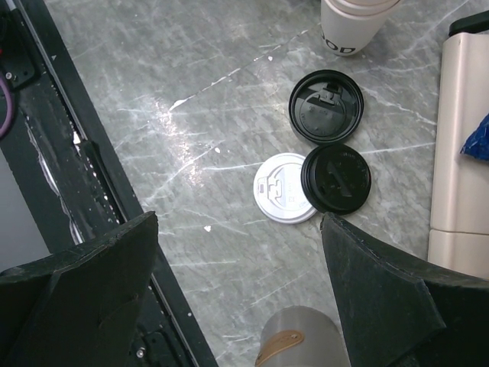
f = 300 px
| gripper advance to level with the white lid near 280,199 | 0.14m |
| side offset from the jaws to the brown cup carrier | Right by 0.04m |
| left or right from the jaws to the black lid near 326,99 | Right |
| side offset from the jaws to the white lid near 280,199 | Right by 0.04m |
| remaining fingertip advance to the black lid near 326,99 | 0.25m |
